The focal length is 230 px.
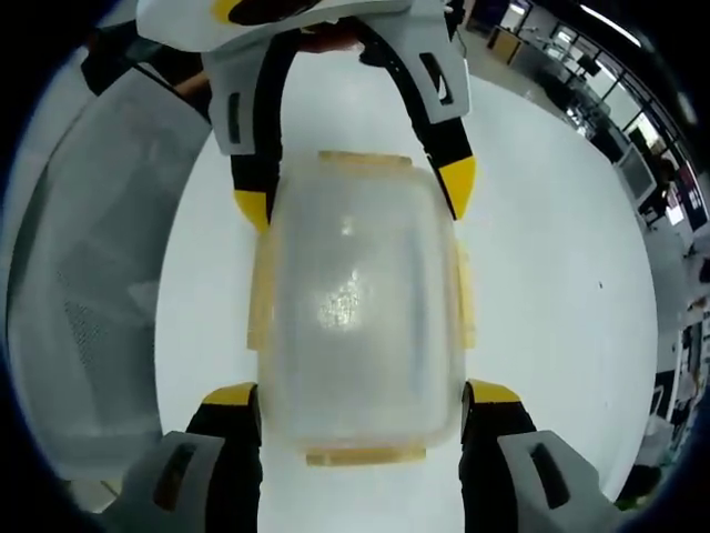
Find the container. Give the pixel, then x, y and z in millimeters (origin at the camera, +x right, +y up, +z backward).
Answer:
(355,311), at (-1, -24, -144)

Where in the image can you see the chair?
(79, 277)

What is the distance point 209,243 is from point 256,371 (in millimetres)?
123

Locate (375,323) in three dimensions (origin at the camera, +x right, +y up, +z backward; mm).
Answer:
(11, -32, -142)

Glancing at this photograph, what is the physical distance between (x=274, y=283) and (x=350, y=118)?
0.752ft

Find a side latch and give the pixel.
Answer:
[259,301]

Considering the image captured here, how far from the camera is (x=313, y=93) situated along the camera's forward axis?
262mm

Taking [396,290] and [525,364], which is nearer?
[396,290]

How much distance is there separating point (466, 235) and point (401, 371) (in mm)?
150

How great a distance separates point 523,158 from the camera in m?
0.27

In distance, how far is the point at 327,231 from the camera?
15.3 centimetres

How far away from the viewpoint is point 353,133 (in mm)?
239

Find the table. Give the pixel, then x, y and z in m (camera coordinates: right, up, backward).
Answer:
[555, 277], at (0.245, -0.006, -0.216)

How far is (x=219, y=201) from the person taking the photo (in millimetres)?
201

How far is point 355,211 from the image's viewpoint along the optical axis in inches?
6.27

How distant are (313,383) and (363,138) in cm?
24.7

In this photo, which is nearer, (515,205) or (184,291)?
(184,291)

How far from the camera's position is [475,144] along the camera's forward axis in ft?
0.85

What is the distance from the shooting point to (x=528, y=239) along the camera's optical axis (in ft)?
0.74

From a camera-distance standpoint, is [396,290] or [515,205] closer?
[396,290]

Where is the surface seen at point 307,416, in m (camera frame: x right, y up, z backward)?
(-0.029, -0.087, -0.120)
